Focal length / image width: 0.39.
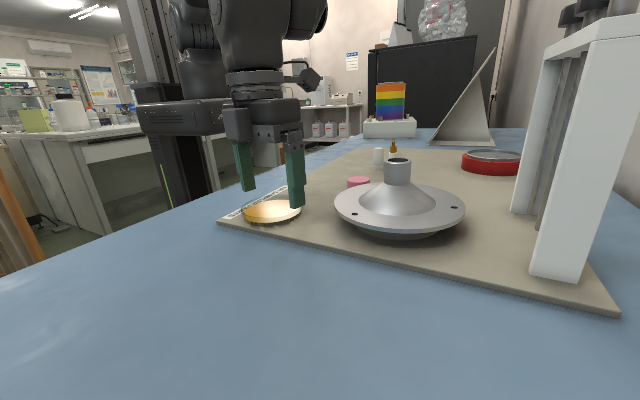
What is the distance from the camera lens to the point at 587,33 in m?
0.18

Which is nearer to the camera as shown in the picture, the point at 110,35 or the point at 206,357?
the point at 206,357

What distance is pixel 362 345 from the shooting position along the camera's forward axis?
0.18m

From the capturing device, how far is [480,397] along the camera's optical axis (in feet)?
0.49

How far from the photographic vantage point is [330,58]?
4800mm

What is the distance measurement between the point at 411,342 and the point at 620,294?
0.610ft

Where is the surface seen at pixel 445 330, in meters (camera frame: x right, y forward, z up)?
(0.092, 0.193, -0.096)

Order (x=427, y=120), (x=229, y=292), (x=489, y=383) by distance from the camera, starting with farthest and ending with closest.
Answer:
(x=427, y=120)
(x=229, y=292)
(x=489, y=383)

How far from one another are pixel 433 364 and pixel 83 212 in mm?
2717

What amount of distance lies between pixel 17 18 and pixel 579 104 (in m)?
9.37

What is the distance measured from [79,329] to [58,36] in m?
10.19

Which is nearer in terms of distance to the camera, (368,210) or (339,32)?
(368,210)

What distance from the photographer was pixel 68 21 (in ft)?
19.60

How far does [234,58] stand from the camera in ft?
0.94

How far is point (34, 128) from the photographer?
205.3 centimetres

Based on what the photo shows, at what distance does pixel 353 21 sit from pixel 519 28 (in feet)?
10.89

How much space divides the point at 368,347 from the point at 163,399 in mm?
132

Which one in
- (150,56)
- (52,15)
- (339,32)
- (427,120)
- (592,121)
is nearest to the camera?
(592,121)

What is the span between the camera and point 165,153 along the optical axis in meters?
0.87

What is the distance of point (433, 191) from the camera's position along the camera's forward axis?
36.3cm

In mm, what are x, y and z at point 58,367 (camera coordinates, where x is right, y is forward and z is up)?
(-182, 182, -116)

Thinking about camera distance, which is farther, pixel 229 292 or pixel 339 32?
pixel 339 32

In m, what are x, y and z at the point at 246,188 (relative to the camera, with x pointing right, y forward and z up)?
(-0.115, 0.410, 0.018)
